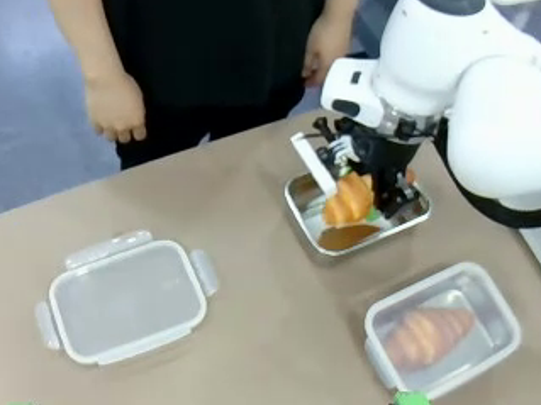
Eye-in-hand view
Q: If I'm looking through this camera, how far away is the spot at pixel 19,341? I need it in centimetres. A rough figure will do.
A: about 71 centimetres
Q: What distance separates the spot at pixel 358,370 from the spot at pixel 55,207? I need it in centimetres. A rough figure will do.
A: about 46 centimetres
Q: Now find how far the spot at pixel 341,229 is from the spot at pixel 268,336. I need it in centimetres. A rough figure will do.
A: about 17 centimetres
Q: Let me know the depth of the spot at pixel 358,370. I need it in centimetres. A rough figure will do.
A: about 75 centimetres
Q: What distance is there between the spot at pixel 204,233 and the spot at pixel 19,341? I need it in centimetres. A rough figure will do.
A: about 28 centimetres
